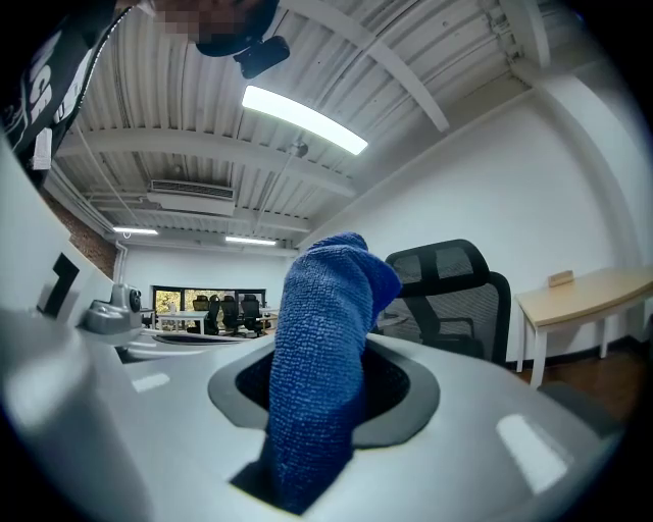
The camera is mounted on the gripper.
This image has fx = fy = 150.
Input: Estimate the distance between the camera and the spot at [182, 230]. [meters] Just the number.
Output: 3.35
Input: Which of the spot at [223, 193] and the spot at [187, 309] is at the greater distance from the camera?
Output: spot at [187, 309]
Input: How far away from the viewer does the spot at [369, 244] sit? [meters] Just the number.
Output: 2.41
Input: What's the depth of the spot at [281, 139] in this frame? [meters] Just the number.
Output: 1.75
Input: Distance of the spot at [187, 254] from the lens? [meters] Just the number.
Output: 3.58
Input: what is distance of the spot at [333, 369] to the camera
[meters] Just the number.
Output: 0.06
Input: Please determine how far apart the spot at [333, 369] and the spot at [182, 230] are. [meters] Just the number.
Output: 5.14
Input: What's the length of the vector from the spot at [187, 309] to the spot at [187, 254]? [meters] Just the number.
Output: 1.56
